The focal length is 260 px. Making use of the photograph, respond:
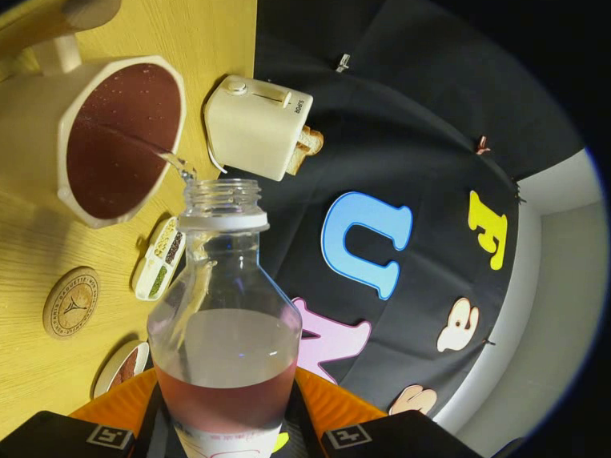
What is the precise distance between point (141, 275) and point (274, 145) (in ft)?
1.079

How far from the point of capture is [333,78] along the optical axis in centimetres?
98.9

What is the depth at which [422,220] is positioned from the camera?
0.924 m

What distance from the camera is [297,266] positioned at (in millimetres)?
761

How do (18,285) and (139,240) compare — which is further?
(139,240)

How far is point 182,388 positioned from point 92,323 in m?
0.246

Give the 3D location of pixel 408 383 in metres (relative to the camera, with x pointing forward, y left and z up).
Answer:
(0.781, -0.441, -0.624)

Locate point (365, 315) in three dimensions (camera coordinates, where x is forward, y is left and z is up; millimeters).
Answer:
(782, -204, -303)

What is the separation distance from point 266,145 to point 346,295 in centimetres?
55.4

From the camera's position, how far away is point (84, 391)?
185 mm

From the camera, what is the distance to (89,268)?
196mm

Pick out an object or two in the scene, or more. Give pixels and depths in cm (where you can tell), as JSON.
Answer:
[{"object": "toaster", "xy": [256, 126], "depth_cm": 40.6}, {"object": "clear plastic juice bottle", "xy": [226, 339]}, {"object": "coaster", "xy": [70, 302], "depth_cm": 16.4}, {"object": "cup", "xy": [114, 142]}]

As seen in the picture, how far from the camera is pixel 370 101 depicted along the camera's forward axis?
3.291 feet

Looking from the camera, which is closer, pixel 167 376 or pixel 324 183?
pixel 167 376

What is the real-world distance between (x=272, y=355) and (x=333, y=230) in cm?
74.4

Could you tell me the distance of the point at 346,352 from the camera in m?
0.740

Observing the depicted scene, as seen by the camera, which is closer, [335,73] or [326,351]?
[326,351]

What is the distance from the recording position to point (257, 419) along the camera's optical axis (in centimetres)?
8.0
